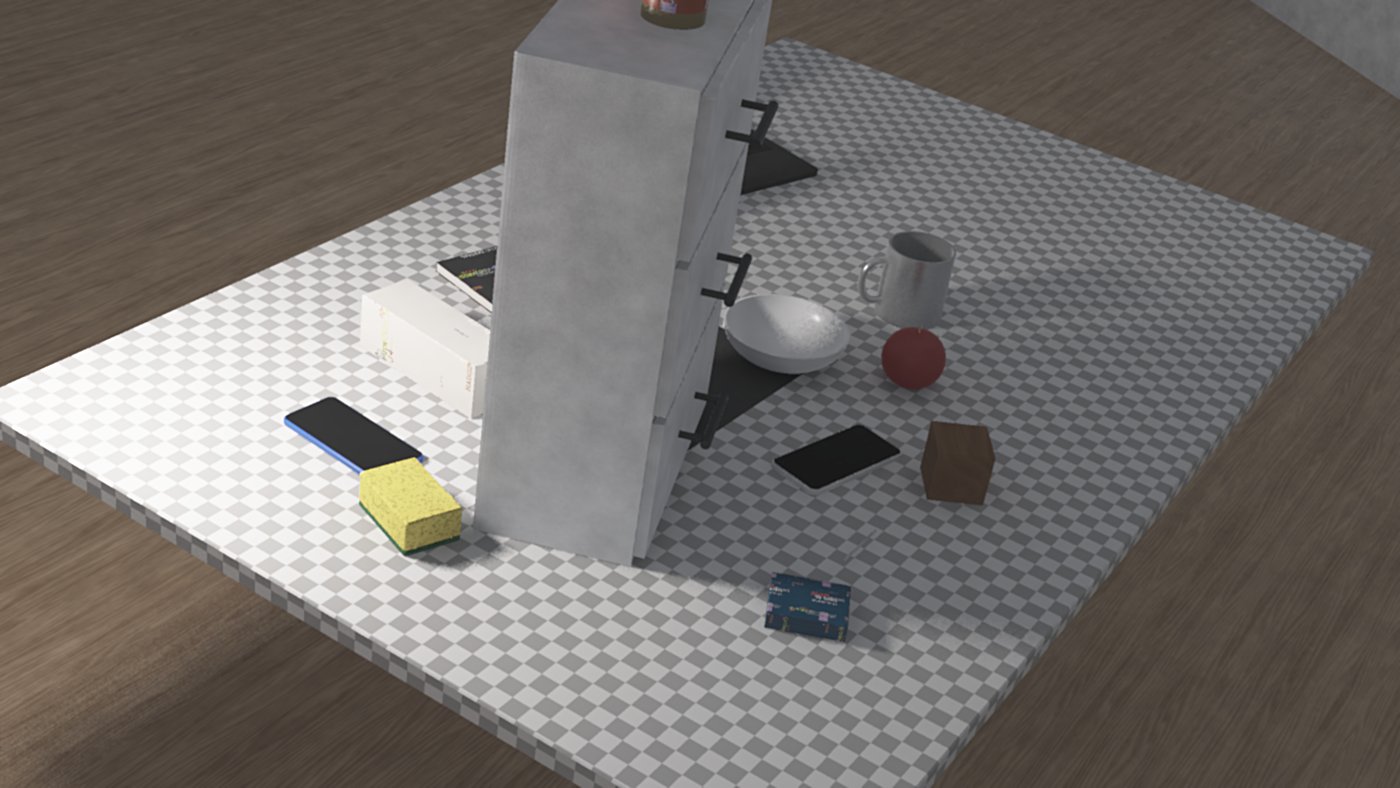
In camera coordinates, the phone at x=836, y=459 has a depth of 6.6 feet.
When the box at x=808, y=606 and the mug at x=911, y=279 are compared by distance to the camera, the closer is the box.
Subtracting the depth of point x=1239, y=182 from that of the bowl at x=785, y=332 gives -7.5 feet.
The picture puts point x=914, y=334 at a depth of 7.1 feet.
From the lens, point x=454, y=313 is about 6.7 feet away.
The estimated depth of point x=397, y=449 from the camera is 6.3 feet.
